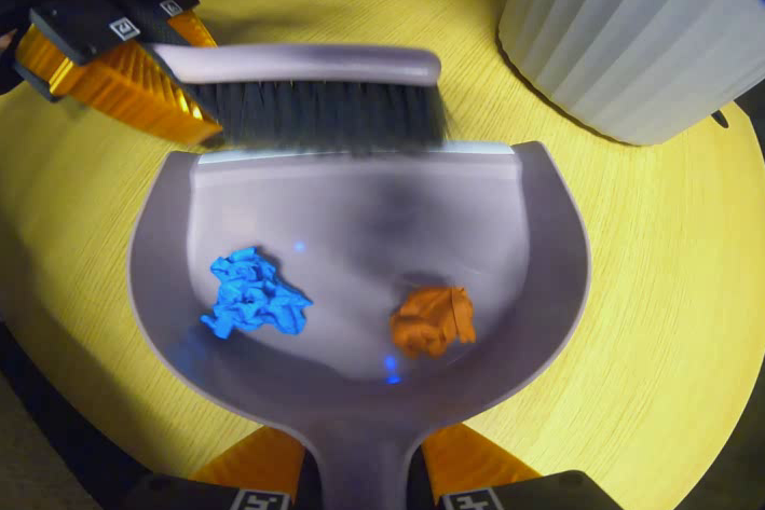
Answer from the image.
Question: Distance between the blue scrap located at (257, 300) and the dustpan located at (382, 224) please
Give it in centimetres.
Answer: 7.4cm

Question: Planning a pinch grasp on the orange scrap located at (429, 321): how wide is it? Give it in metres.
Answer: 0.037m

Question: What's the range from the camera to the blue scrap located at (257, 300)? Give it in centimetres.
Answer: 15.9cm

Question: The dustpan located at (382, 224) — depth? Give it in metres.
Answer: 0.169m

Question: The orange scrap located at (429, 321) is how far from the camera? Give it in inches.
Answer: 6.0in

